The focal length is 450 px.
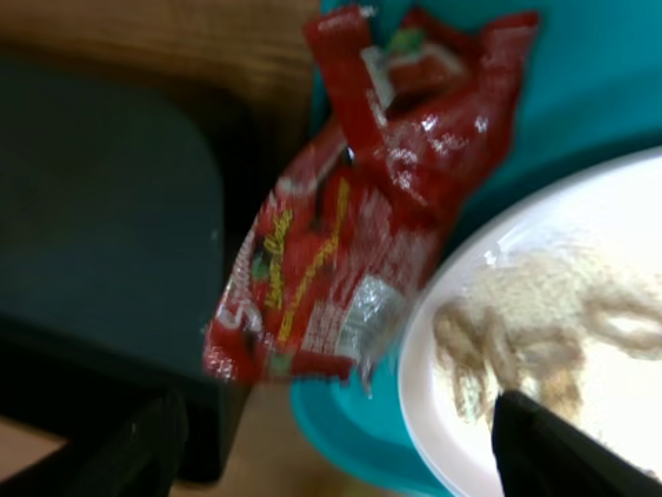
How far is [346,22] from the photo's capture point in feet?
0.376

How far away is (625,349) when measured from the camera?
0.476 feet

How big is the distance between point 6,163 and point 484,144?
200 mm

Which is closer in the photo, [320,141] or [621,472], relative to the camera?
[621,472]

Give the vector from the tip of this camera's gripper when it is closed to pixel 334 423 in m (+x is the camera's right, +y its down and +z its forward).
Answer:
(0.001, 0.050, 0.121)

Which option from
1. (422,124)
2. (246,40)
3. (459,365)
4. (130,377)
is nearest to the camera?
(422,124)

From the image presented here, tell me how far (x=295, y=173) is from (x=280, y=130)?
0.122 feet

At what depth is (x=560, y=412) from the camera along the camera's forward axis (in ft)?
0.527

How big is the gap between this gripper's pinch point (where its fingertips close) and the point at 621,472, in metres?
0.053

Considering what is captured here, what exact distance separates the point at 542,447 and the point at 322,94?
0.374 ft

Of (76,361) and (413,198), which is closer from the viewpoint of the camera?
(413,198)

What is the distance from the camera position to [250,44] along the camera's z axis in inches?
5.90

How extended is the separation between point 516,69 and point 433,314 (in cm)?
8.5

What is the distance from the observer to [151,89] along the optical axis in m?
0.161

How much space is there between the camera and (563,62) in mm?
124

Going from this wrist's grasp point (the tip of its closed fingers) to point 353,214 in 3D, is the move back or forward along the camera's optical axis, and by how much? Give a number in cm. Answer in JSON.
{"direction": "forward", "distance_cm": 3.5}

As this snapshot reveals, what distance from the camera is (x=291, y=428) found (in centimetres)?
23.8

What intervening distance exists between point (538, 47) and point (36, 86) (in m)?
0.179

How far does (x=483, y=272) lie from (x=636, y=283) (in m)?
0.047

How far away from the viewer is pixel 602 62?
12.1cm

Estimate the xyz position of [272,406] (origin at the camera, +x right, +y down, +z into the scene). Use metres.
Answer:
(-0.031, 0.083, 0.234)

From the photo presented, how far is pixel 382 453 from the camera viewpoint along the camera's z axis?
8.63 inches

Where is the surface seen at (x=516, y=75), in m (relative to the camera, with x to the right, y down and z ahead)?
(0.049, -0.046, 0.117)

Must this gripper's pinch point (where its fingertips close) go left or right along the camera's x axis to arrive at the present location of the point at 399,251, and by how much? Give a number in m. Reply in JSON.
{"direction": "right", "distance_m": 0.020}

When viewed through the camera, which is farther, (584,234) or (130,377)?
(130,377)

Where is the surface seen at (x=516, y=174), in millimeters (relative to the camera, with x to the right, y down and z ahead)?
(59, -24, 142)

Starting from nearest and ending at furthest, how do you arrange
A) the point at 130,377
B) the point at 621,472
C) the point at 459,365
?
the point at 621,472 < the point at 459,365 < the point at 130,377
